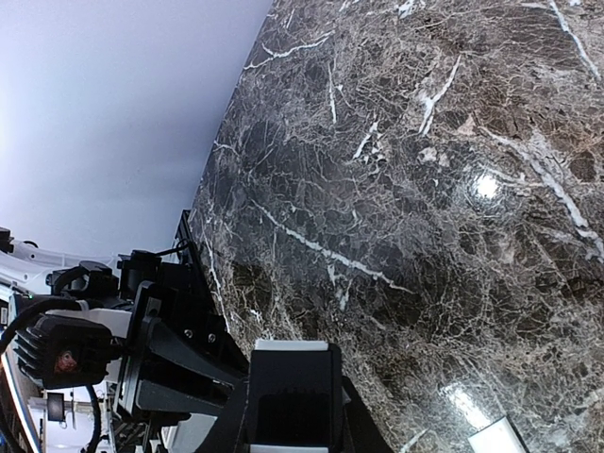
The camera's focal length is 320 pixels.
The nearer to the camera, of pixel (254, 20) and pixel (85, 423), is pixel (254, 20).
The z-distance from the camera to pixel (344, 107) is thirty centimetres.
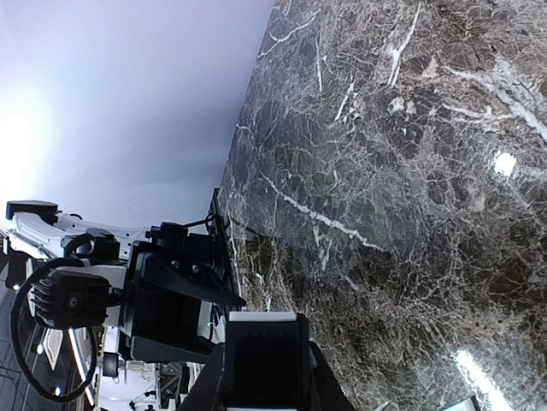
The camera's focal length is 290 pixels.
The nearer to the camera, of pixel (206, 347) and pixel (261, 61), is pixel (206, 347).
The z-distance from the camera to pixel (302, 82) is thirty-three centimetres.
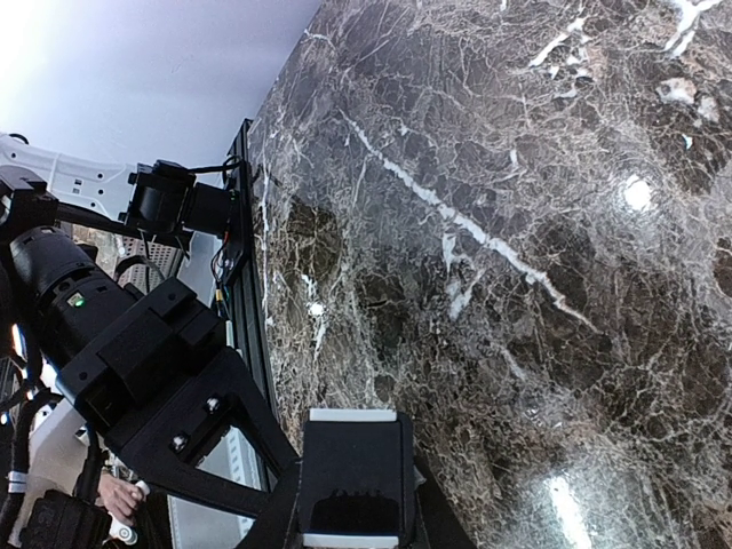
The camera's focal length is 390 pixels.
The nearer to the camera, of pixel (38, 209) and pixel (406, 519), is pixel (406, 519).
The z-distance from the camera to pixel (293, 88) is forty-five centimetres.
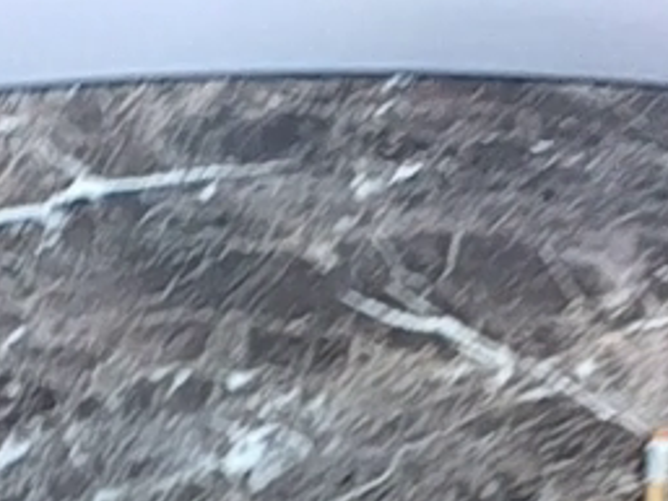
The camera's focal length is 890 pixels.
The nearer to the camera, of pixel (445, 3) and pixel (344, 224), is pixel (344, 224).
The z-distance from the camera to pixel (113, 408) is thirty-three centimetres.
